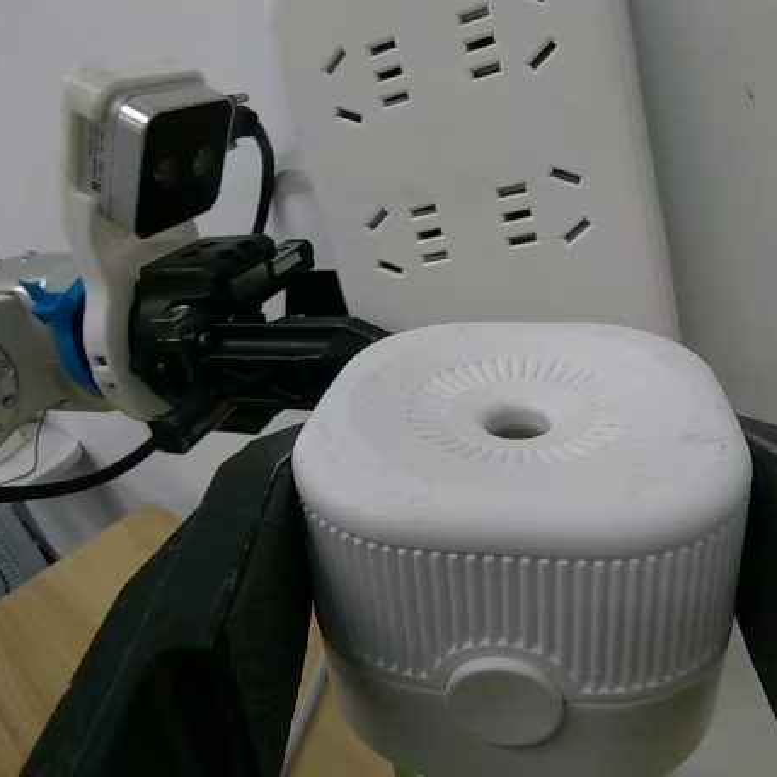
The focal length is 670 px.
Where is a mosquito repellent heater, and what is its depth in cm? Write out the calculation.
Position in the image: (525, 491)
Endpoints: (312, 550), (740, 550)
Span in pixels = 740 − 312 = 428 px
Real span ≈ 4.9 cm
Depth = focal length × real span / span in pixels = 670 × 4.9 / 428 = 7.7 cm
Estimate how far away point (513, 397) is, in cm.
9.5
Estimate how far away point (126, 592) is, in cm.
6.4
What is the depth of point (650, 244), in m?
0.144
